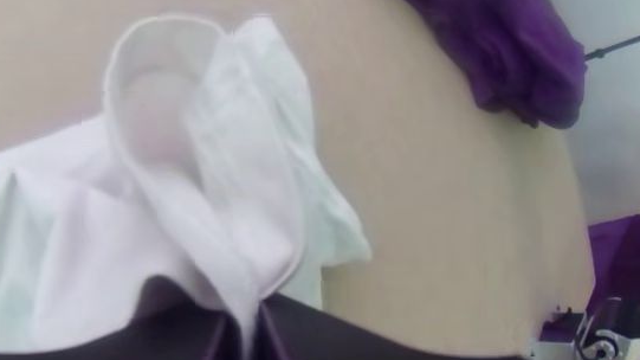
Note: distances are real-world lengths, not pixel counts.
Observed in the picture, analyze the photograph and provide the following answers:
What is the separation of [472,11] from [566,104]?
153 millimetres

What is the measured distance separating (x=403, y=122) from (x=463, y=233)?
12.0 cm

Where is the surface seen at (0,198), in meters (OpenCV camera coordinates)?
(-0.148, 0.008, 0.148)

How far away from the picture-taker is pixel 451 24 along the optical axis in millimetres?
378

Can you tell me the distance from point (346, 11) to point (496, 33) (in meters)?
0.169

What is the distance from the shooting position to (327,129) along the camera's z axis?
289 mm

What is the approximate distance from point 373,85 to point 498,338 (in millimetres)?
295

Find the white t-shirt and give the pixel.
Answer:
[46, 244]

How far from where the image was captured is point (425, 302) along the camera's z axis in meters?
0.324

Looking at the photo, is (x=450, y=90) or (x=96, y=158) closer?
(x=96, y=158)

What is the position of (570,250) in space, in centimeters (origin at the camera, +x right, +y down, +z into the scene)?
(40.6, 10.5, 55.6)

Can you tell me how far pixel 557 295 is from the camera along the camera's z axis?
1.666ft

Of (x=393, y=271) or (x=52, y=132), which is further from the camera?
(x=393, y=271)

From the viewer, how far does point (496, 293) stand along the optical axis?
396 mm

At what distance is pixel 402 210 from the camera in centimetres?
32.2

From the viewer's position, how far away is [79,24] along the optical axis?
19.7cm

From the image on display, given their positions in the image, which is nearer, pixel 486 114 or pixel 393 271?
pixel 393 271

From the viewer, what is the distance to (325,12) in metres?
0.314
